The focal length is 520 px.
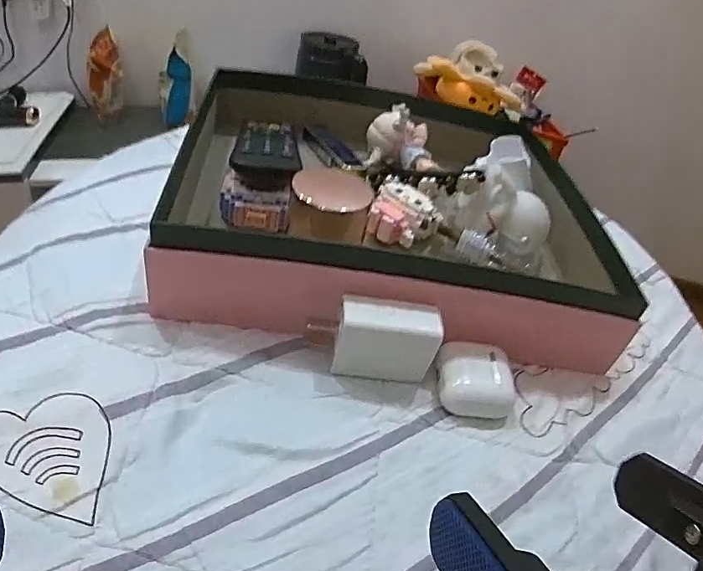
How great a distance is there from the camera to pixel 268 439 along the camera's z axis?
219 millimetres

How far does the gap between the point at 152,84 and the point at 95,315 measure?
107.0cm

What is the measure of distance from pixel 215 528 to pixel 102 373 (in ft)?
0.309

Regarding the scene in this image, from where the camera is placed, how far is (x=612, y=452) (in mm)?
261

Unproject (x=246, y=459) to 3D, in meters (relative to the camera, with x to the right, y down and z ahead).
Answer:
(-0.043, 0.074, 0.209)

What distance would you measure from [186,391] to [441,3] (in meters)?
1.193

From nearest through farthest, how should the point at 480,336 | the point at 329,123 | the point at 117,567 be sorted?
the point at 117,567 < the point at 480,336 < the point at 329,123

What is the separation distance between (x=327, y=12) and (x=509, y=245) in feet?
3.194

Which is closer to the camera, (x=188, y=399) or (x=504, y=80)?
(x=188, y=399)

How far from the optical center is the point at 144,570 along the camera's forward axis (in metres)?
0.160

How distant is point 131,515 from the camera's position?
0.574ft

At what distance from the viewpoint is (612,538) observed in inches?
8.59

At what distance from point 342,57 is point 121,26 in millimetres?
515

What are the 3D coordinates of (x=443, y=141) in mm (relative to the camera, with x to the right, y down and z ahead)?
(87, -128, 449)

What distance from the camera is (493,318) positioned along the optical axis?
27.0cm

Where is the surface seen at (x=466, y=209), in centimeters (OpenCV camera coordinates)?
(8.1, -5.3, 35.0)

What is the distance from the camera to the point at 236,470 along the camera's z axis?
203 millimetres

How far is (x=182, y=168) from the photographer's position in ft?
0.931

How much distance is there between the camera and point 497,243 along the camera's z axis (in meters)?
0.336

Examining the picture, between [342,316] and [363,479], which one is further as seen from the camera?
[342,316]

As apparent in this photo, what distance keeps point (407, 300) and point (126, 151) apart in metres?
0.266

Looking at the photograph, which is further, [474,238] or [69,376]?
[474,238]

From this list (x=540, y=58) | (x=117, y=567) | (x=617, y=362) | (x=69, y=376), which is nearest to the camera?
(x=117, y=567)
